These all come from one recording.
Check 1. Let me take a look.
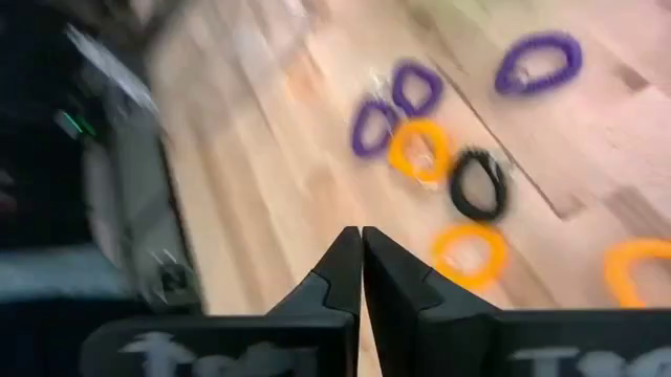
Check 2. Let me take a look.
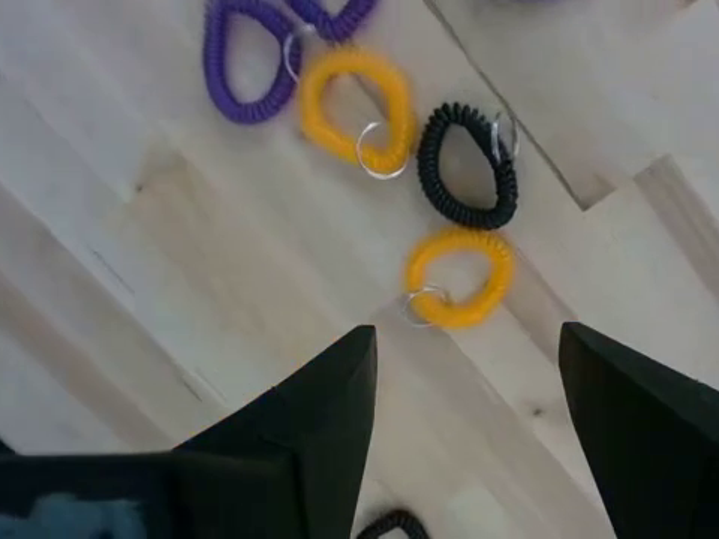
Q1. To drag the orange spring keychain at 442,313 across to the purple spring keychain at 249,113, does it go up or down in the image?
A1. Up.

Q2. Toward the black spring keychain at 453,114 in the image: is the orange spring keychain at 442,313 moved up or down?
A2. Up.

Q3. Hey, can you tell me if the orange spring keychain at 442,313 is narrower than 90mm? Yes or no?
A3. Yes.

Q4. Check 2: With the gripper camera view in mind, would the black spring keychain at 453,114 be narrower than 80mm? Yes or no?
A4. Yes.

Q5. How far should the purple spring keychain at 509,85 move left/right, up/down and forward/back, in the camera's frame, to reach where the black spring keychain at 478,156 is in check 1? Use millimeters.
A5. Left 20mm / down 52mm / forward 6mm.

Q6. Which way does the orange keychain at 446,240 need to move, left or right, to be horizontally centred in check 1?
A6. Left.

